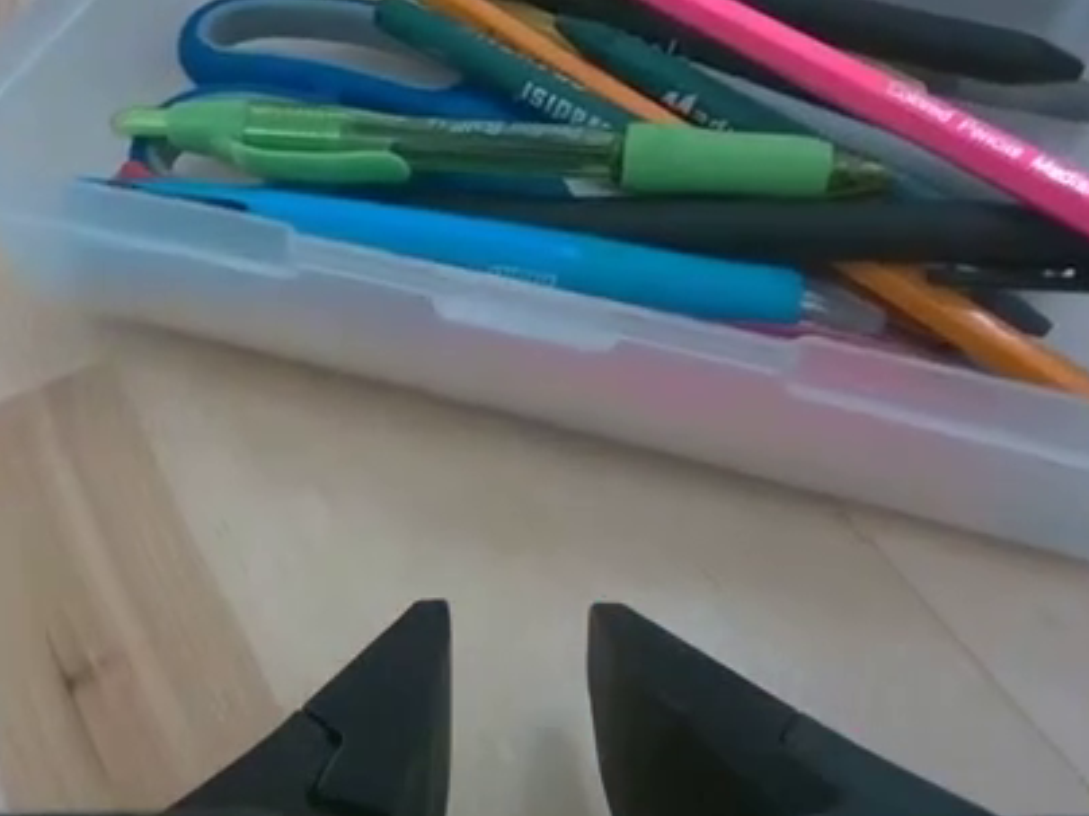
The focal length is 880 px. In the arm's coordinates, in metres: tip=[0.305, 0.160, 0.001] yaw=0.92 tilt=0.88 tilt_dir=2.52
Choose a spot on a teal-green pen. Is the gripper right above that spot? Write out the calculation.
Teal-green pen: pixel (300, 144)
Going straight down, the gripper lands at: (512, 690)
Error right in the image ≈ -0.036 m
Error up in the image ≈ 0.097 m
Image right, in the arm's axes = (cos(yaw), sin(yaw)) = (cos(0.92), sin(0.92)) = (0.606, 0.796)
Image up, in the arm's axes = (-sin(yaw), cos(yaw)) = (-0.796, 0.606)
Move = error right × image right + error up × image up = -0.036 × (0.606, 0.796) + 0.097 × (-0.796, 0.606) = (-0.099, 0.030) m
Target = tip + move = (0.305, 0.160) + (-0.099, 0.030) = (0.206, 0.190) m
Distance to move = √((-0.099)² + 0.030²) = 0.103 m
Lined up (within 0.02 m)? 0.103 ≥ 0.02, so no
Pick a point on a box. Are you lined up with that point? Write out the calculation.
Box: pixel (677, 386)
Going straight down, the gripper lands at: (512, 690)
Error right in the image ≈ 0.024 m
Error up in the image ≈ 0.037 m
Image right, in the arm's axes = (cos(yaw), sin(yaw)) = (cos(0.92), sin(0.92)) = (0.606, 0.796)
Image up, in the arm's axes = (-sin(yaw), cos(yaw)) = (-0.796, 0.606)
Move = error right × image right + error up × image up = 0.024 × (0.606, 0.796) + 0.037 × (-0.796, 0.606) = (-0.015, 0.042) m
Target = tip + move = (0.305, 0.160) + (-0.015, 0.042) = (0.290, 0.202) m
Distance to move = √((-0.015)² + 0.042²) = 0.045 m
Lined up (within 0.02 m)? 0.045 ≥ 0.02, so no
